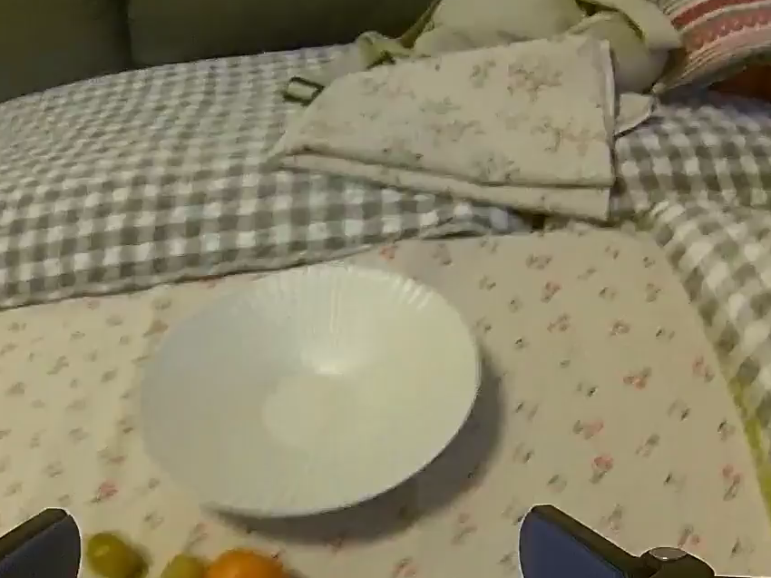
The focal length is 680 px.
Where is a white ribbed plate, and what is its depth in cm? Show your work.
Pixel: (312, 388)
Opposite edges: (141, 429), (477, 350)
Span in pixels = √((477 - 141)² + (429 - 350)²) = 345 px
Real span ≈ 21.2 cm
Depth = focal length · real span / span in pixels = 680 · 21.2 / 345 = 41.8 cm
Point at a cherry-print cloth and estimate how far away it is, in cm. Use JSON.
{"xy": [605, 413], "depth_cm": 38.3}
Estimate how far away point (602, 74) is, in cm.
56.4
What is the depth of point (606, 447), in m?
0.367
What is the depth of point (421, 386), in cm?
41.7
